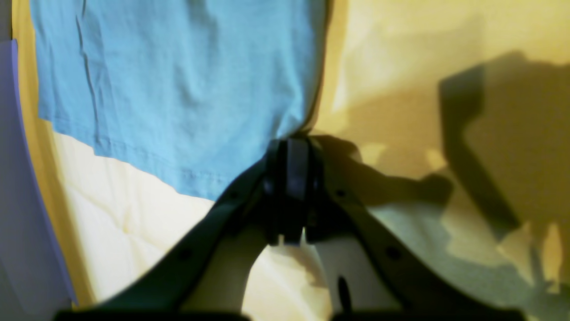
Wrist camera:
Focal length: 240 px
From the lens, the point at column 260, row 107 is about 0.12 m away.
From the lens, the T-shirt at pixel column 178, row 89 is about 0.15 m away.
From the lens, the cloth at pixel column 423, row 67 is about 0.09 m away.
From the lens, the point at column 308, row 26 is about 0.10 m away.
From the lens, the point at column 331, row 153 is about 0.12 m away.
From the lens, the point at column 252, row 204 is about 0.08 m away.
